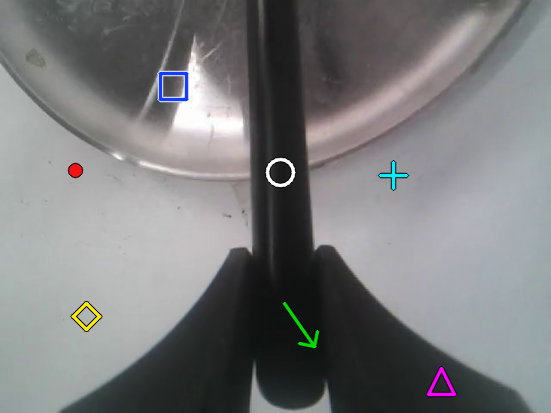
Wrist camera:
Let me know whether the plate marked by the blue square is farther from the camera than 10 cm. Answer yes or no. yes
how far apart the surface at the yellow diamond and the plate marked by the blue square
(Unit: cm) 12.5
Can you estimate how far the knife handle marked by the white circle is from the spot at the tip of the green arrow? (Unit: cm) 5.0
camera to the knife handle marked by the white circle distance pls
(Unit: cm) 11.2
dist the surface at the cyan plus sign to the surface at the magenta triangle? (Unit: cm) 12.8
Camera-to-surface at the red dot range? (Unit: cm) 21.7
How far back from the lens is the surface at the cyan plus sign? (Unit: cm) 18.2
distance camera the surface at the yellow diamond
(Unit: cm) 21.9
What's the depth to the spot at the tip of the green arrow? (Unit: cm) 7.3
